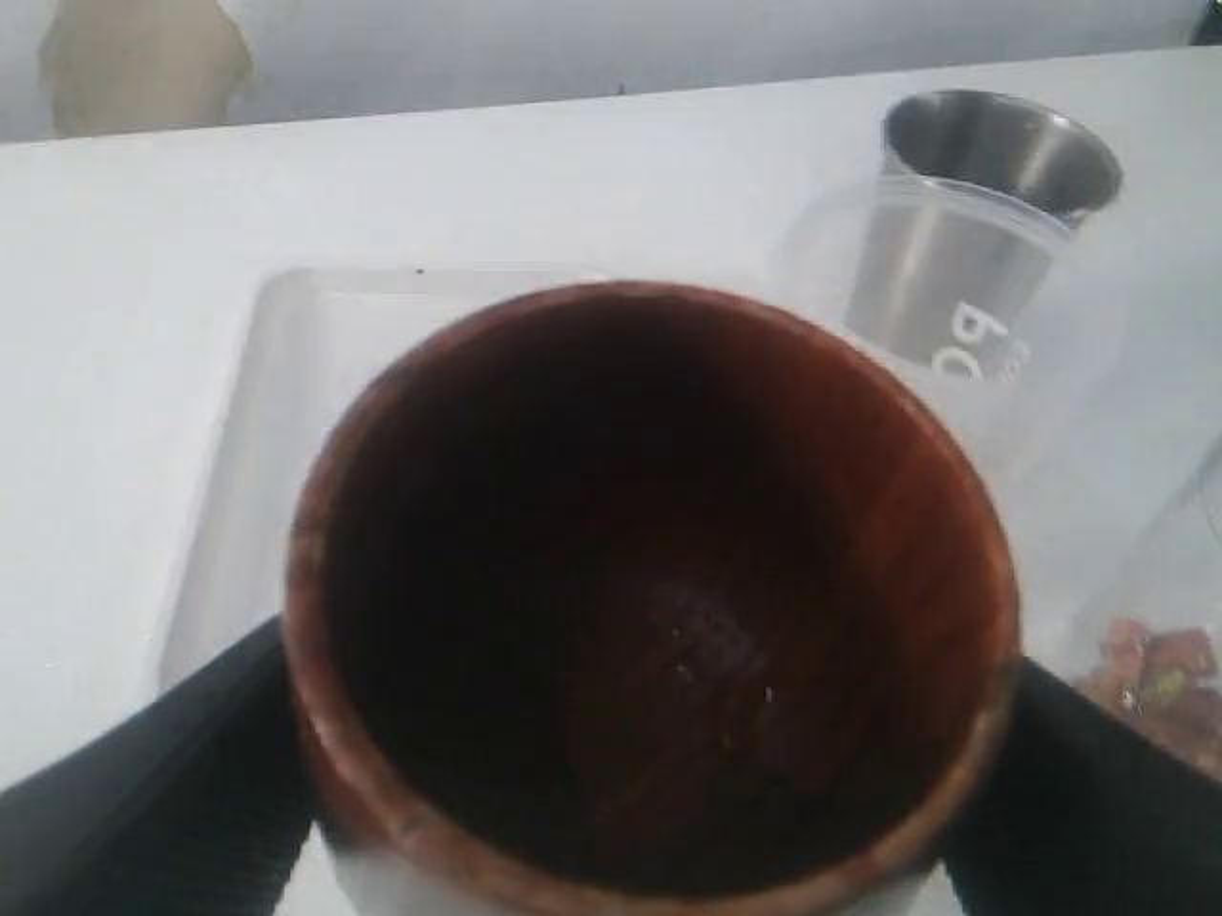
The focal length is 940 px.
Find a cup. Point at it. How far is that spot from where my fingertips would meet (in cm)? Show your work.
Where the fingertips would meet: at (621, 666), depth ~ 12.0 cm
Cup: at (652, 615), depth ~ 14.0 cm
Ahead = object depth - fingertip depth = 14.0 - 12.0 = 2.0 cm
Right of the fingertips ~ 0.5 cm
Down from the fingertips ~ -0.2 cm
Distance = sqrt(ahead**2 + right**2 + down**2) = sqrt(2.0**2 + 0.5**2 + (-0.2)**2) = 2.1 cm
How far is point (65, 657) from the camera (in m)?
0.332
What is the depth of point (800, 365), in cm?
10.5
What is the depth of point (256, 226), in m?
0.511
